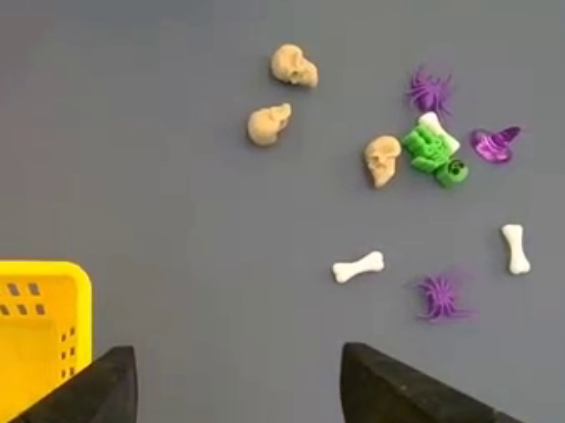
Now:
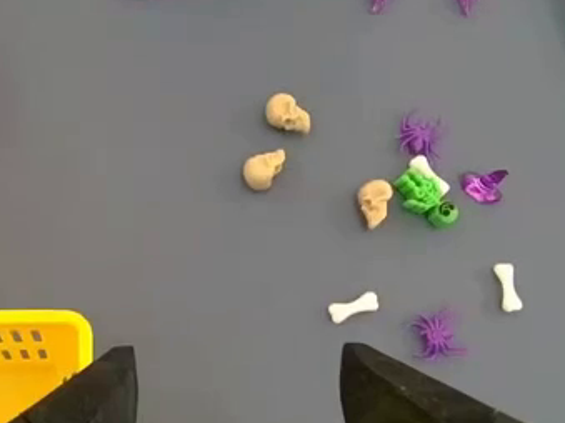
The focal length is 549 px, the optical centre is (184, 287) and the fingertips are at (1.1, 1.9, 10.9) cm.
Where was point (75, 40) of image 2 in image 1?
out of view
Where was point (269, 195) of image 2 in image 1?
[273, 151]
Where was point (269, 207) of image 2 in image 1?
[273, 163]
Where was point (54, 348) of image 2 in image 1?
[52, 304]
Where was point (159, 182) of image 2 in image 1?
[159, 136]
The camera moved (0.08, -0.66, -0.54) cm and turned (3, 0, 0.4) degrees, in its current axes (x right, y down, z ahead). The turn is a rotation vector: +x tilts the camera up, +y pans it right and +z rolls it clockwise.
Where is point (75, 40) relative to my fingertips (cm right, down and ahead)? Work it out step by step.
In image 1: out of view, so can't triangulate
Depth: about 27.8 cm
Right of the camera = (x - centre x) * depth / focal length = (75 - 184) * 27.8 / 549 = -5.5 cm
Down from the camera = (y - centre y) * depth / focal length = (40 - 287) * 27.8 / 549 = -12.5 cm
From the fingertips = (right, down, depth) - fingertips = (-5.5, -12.5, 27.8) - (1.1, 1.9, 10.9) = (-6.6, -14.4, 16.9) cm
Between the fingers? no
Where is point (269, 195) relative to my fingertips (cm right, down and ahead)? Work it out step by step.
In image 1: (273, 151)
Lens distortion: small, but the shift is too small to rely on once the turn is undone
Depth: about 27.3 cm
Right of the camera = (x - centre x) * depth / focal length = (269 - 184) * 27.3 / 549 = 4.2 cm
Down from the camera = (y - centre y) * depth / focal length = (195 - 287) * 27.3 / 549 = -4.6 cm
From the fingertips = (right, down, depth) - fingertips = (4.2, -4.6, 27.3) - (1.1, 1.9, 10.9) = (3.1, -6.5, 16.4) cm
Between the fingers? no
